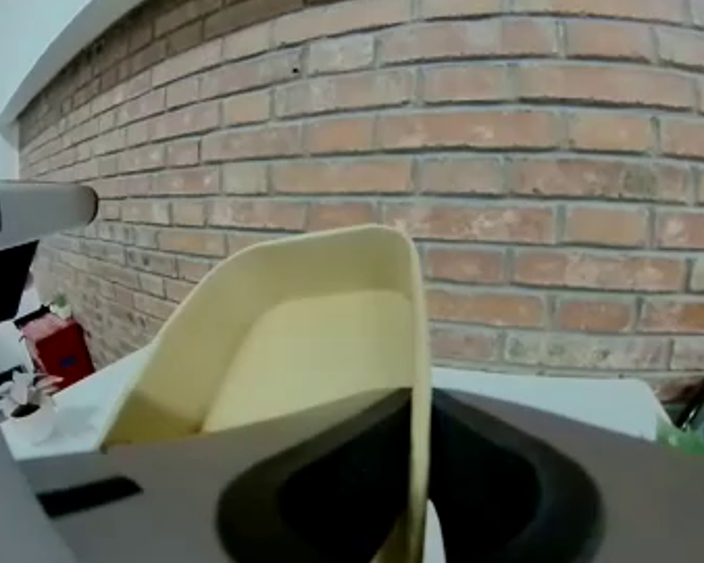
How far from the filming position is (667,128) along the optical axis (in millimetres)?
222

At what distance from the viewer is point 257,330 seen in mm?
182

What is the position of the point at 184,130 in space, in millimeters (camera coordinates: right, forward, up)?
(-337, 552, 279)

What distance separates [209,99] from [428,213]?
0.45 meters

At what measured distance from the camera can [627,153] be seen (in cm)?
25.6

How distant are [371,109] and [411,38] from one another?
0.11 m

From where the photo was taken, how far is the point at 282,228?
50.2 cm

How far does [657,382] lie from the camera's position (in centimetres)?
31.4

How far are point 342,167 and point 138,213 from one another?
22.25 inches

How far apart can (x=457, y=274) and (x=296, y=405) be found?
0.990 feet

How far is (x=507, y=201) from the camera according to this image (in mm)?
342

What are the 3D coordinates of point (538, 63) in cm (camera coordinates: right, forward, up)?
(21.2, 27.1, 25.5)

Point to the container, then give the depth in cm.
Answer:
[284, 353], 17.1 cm

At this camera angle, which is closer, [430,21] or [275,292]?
[275,292]

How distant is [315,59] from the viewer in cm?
39.5

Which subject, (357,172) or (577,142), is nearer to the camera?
(577,142)

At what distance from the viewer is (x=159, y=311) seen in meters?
0.76

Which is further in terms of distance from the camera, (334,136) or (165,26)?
(165,26)
